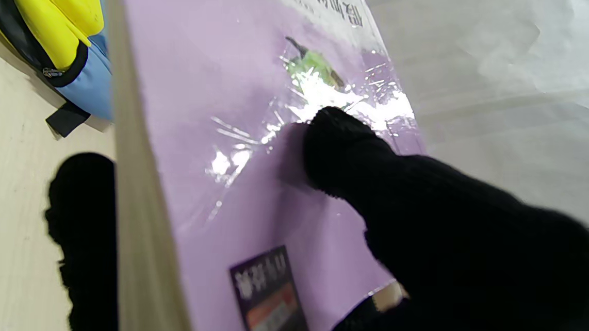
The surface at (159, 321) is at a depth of 2.4 inches.
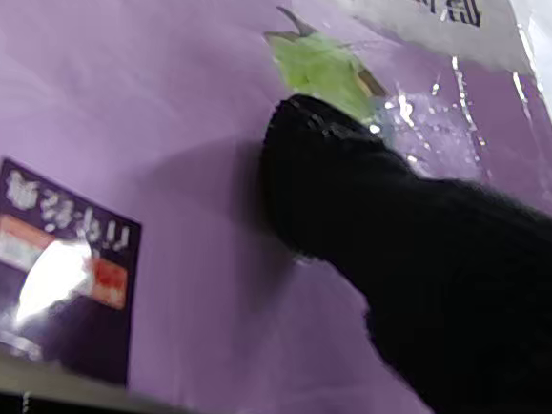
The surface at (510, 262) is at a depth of 2.5 inches.
